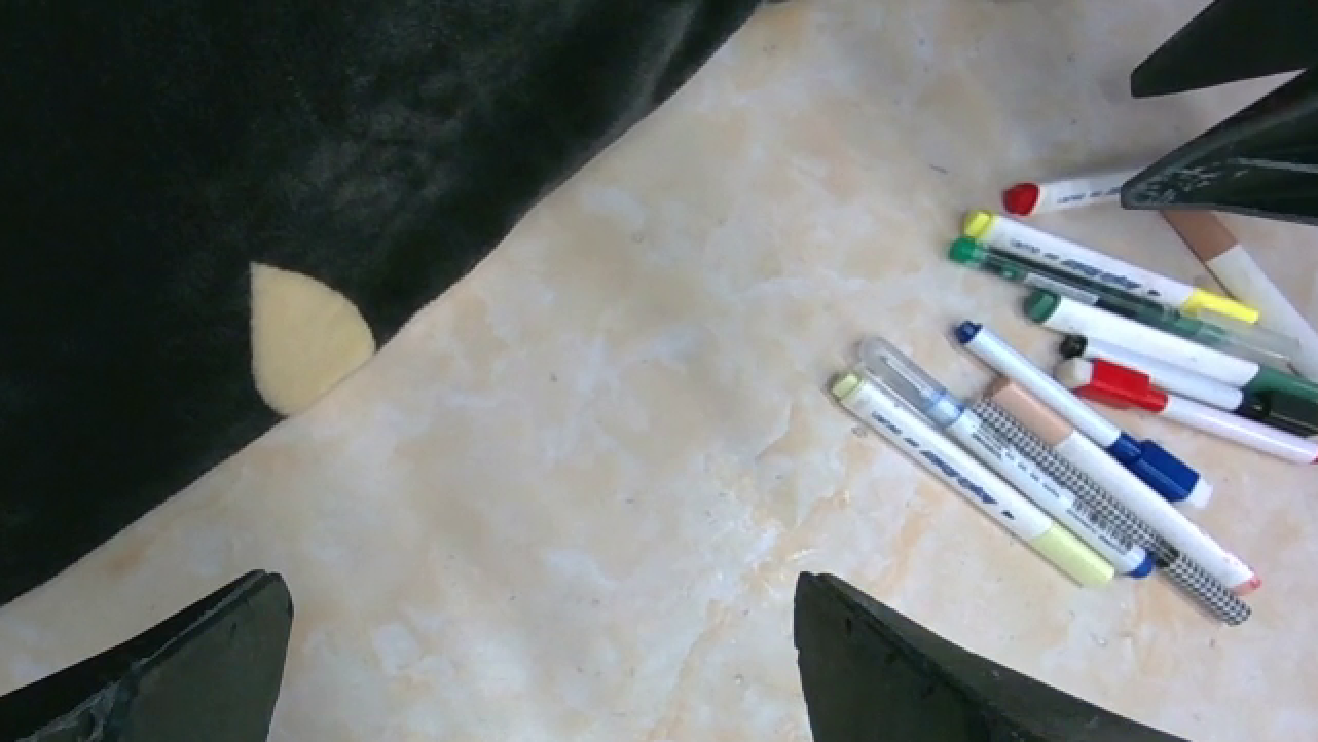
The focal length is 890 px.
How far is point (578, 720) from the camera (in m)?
0.299
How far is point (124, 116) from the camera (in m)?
0.186
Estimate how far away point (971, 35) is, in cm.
36.3
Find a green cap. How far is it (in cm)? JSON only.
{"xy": [1039, 305], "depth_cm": 33.9}
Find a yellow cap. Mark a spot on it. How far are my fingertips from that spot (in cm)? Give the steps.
Where the fingertips would meet: pixel (536, 600), depth ≈ 14.9 cm
Yellow cap: pixel (1057, 545), depth ≈ 32.1 cm
Forward = object depth - fingertip depth = 32.1 - 14.9 = 17.2 cm
Right of the fingertips ≈ 19.0 cm
Down from the fingertips ≈ 0.3 cm
Straight-line distance = √(forward² + right² + down²) = √(17.2² + 19.0² + 0.3²) = 25.6 cm
